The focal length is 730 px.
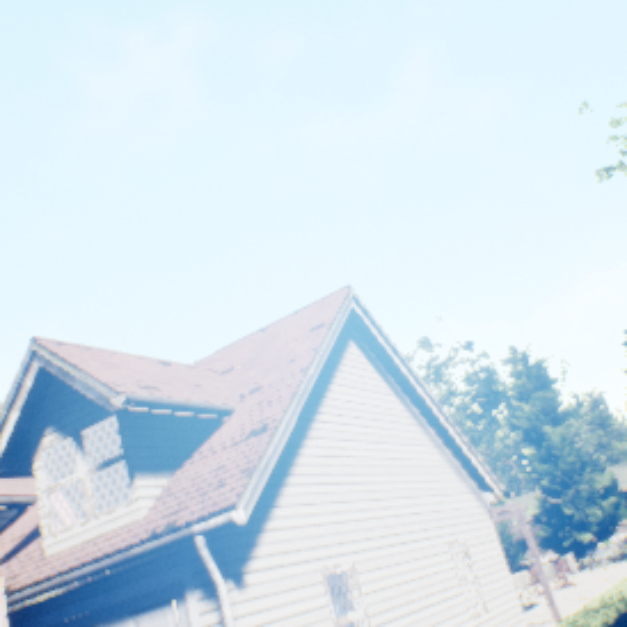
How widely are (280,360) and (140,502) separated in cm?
384

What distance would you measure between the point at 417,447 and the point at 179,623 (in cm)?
750

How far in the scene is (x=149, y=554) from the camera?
9.70 meters

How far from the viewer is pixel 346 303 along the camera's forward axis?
1466cm

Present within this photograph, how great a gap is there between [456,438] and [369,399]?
322cm

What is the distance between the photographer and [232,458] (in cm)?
1056

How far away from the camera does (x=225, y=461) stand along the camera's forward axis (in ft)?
34.9

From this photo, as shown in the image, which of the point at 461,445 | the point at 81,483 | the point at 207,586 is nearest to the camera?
the point at 207,586

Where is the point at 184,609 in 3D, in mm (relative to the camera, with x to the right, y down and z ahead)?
(-1684, 3900, 9687)

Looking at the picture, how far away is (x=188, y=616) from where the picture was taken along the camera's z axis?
31.6 ft

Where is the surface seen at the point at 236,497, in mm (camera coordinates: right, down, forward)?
(-957, 2339, 9308)

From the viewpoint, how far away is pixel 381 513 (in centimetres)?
1329

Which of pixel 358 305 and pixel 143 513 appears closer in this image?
pixel 143 513

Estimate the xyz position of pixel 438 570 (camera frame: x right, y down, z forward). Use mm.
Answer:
(2461, 5055, 14255)

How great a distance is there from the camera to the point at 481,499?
58.5 ft

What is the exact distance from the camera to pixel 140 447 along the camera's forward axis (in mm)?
11099

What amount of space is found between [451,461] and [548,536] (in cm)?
2963

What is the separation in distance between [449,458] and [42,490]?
365 inches

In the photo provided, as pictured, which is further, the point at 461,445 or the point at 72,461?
the point at 461,445

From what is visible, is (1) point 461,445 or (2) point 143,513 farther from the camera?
(1) point 461,445

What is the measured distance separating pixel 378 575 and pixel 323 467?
6.74 ft

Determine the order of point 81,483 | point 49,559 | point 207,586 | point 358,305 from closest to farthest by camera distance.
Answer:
point 207,586 → point 49,559 → point 81,483 → point 358,305

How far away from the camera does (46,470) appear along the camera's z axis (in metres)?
12.0
